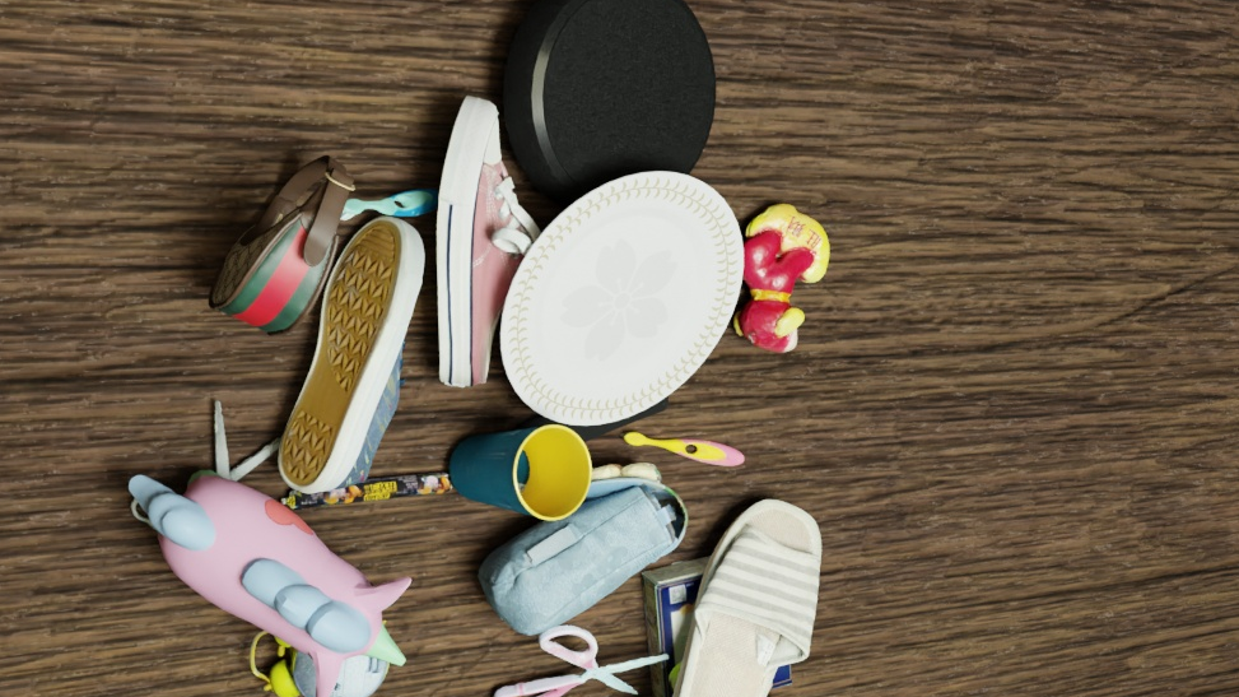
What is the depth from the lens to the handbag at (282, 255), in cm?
87.3
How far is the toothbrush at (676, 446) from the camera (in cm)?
112.2
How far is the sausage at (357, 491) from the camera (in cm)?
101.4
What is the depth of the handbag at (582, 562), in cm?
104.9
